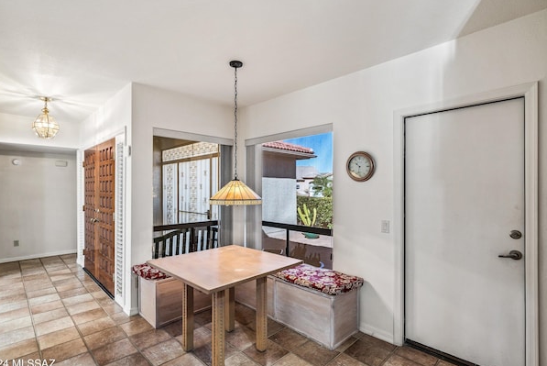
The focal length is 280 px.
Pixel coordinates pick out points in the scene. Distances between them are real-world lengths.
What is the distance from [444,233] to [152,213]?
2943mm

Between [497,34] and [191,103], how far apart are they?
308 cm

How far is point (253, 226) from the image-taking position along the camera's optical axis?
159 inches

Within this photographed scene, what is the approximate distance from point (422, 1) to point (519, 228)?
169 cm

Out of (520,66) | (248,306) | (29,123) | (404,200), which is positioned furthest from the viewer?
(29,123)

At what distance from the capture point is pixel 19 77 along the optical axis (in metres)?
2.99

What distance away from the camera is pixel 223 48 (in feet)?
7.82

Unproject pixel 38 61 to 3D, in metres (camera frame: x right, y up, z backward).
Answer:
(-2.17, 1.13, -2.60)

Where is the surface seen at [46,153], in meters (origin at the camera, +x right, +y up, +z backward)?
(-4.45, 0.57, -5.50)

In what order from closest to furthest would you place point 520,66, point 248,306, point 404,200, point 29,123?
point 520,66
point 404,200
point 248,306
point 29,123

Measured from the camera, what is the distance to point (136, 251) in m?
3.11

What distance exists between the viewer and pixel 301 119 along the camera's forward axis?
3362 mm

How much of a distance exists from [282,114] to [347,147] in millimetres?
1044

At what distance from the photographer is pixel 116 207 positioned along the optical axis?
338 centimetres

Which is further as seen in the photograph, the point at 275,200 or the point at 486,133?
the point at 275,200

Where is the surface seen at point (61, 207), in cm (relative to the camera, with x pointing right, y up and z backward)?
(-428, -50, -567)

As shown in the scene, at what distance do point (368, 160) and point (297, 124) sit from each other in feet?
3.41

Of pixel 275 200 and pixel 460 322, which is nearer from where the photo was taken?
pixel 460 322

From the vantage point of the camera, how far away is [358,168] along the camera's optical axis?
282cm

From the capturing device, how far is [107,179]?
3.72 metres

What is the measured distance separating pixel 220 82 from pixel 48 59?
5.16 ft

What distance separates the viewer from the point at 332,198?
10.3ft
